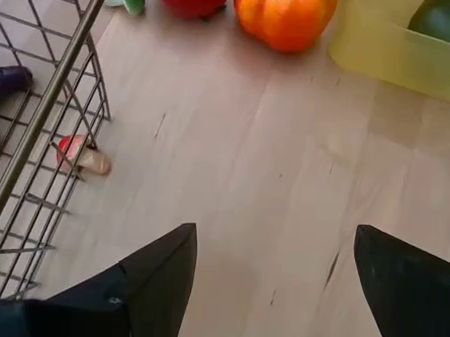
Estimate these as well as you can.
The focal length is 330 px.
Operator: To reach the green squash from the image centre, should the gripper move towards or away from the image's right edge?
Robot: towards
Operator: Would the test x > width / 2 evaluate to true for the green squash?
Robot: yes
